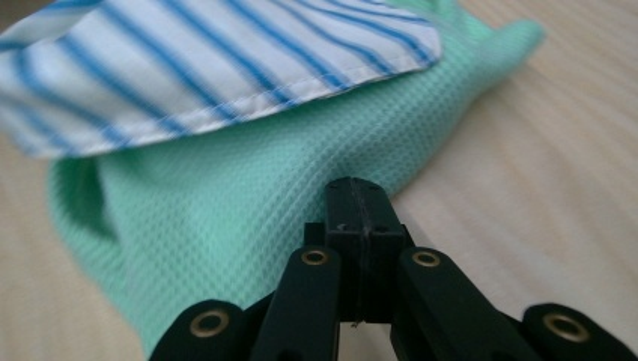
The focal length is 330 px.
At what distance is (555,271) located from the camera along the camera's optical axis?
0.106m

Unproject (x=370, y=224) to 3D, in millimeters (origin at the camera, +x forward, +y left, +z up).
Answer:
(75, -12, -10)

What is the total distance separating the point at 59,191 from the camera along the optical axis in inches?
4.12

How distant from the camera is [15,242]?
0.127 metres

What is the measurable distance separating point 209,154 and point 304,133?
32 mm

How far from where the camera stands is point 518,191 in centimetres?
11.7

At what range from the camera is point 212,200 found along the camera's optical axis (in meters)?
0.095

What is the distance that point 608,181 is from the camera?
0.381ft

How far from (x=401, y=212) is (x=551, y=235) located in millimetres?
51

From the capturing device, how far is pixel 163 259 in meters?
0.089

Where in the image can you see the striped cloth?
(187, 68)

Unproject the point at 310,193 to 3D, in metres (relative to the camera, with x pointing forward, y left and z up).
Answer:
(0.090, 0.002, -0.004)

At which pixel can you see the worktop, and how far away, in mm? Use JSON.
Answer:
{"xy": [543, 172], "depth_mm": 119}

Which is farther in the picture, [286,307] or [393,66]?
[393,66]

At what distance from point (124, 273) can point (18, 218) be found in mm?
76

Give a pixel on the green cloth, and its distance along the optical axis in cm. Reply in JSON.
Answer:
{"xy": [249, 218], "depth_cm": 8.7}

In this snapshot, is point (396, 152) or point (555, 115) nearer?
point (396, 152)

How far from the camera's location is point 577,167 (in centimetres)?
11.9

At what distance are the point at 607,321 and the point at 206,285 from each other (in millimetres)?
119
